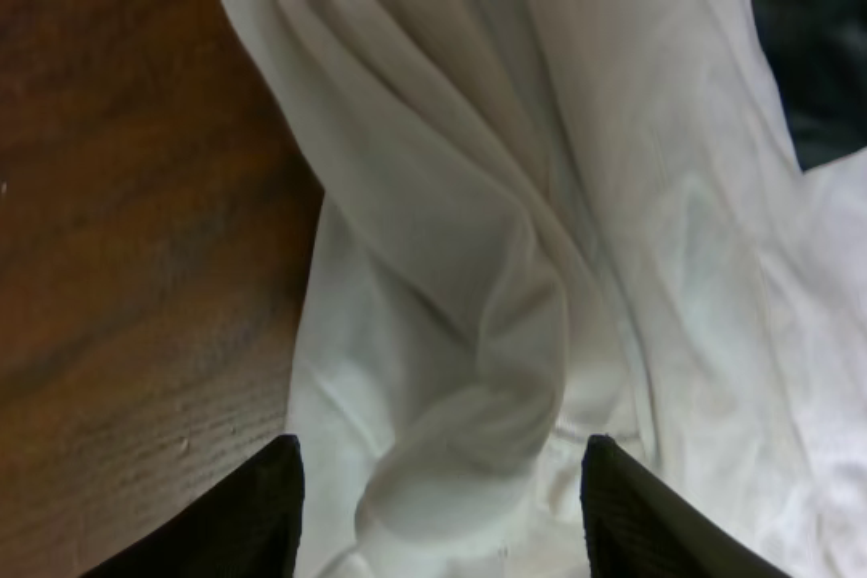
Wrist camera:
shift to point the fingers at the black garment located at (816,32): 0.081m to the right; 0.075m up
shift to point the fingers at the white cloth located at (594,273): 0.032m to the right; 0.028m up
